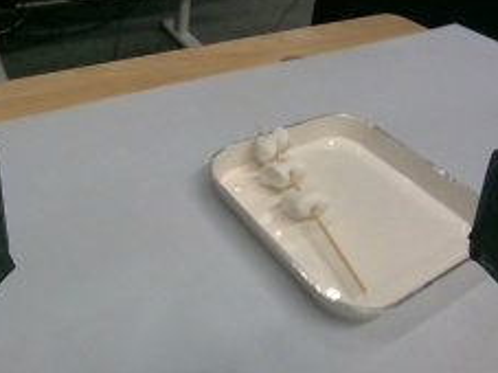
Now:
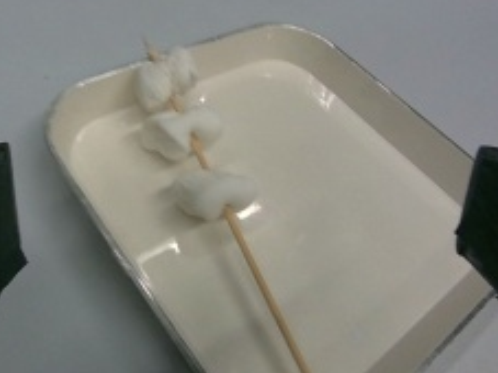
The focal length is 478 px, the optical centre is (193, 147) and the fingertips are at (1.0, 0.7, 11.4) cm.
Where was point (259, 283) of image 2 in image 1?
[336, 248]
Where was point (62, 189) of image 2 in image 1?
[218, 204]
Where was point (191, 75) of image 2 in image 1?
[288, 142]
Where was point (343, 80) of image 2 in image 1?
[380, 146]
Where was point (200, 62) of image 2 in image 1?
[292, 136]
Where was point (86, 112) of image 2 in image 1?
[227, 165]
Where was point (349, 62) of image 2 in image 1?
[384, 135]
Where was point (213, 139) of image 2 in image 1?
[303, 176]
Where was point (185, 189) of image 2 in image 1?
[289, 200]
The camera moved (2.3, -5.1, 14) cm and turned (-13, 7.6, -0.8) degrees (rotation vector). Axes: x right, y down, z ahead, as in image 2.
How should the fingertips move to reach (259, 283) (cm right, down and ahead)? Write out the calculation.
Match in image 1: (336, 248)
Lens distortion: small
With the camera's turn undone = (336, 248) rotated by (13, -7.6, 0.8) degrees = (266, 138)
Disparity in y = 138 - 283 = -145 px
Pixels from centre = 138 - 147 = -9 px
Depth = (focal length * move down - pixels from centre * move ahead) / disparity = (478 * (-5.1) - (-9) * 14) / (-145) = (-2437.8 - (-126)) / (-145) = -2311.8 / (-145) = 15.9 cm
Right of the camera = (x - centre x) * depth / focal length = (259 - 193) * 15.9 / 478 = 2.2 cm
Down from the camera = (y - centre y) * depth / focal length = (283 - 147) * 15.9 / 478 = 4.5 cm
Offset = (right, down, depth) - fingertips = (2.2, 4.5, 15.9) - (1.0, 0.7, 11.4) = (1.2, 3.8, 4.5) cm
Would the fingertips close on that exact spot? no
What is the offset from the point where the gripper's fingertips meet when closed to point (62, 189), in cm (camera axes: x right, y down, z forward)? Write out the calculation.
Match in image 1: (218, 204)
Lens distortion: small
With the camera's turn undone = (218, 204) rotated by (13, -7.6, 0.8) degrees = (154, 95)
Disparity in y = 95 - 189 = -94 px
Pixels from centre = 95 - 147 = -52 px
Depth = (focal length * move down - pixels from centre * move ahead) / disparity = (478 * (-5.1) - (-52) * 14) / (-94) = (-2437.8 - (-728)) / (-94) = -1709.8 / (-94) = 18.2 cm
Right of the camera = (x - centre x) * depth / focal length = (62 - 193) * 18.2 / 478 = -5.0 cm
Down from the camera = (y - centre y) * depth / focal length = (189 - 147) * 18.2 / 478 = 1.6 cm
Offset = (right, down, depth) - fingertips = (-5.0, 1.6, 18.2) - (1.0, 0.7, 11.4) = (-6.0, 0.9, 6.8) cm
Would the fingertips close on that exact spot? no
